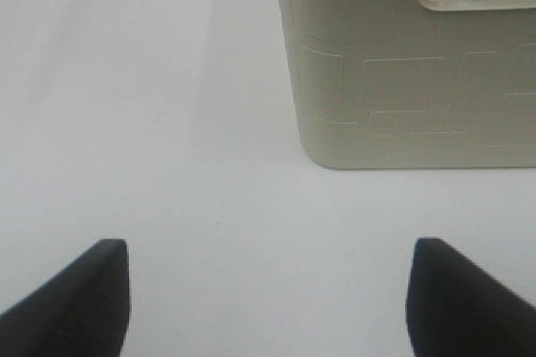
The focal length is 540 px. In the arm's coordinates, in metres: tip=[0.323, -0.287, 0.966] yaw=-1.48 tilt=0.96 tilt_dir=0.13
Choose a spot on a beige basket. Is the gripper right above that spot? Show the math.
Beige basket: at (441, 103)
Going straight down, the gripper lands: below the picture
Error right in the picture: about 0.110 m
Error up in the picture: about 0.177 m
Picture right, in the arm's axes = (cos(yaw), sin(yaw)) = (cos(-1.48), sin(-1.48)) = (0.091, -0.996)
Picture up, in the arm's axes = (-sin(yaw), cos(yaw)) = (0.996, 0.091)
Move = error right * picture right + error up * picture up = 0.110 * (0.091, -0.996) + 0.177 * (0.996, 0.091) = (0.186, -0.093) m
New position = tip + move = (0.323, -0.287) + (0.186, -0.093) = (0.509, -0.380) m
Distance to move = sqrt(0.186^2 + (-0.093)^2) = 0.208 m
Lined up (within 0.02 m)? 0.208 >= 0.02, so no
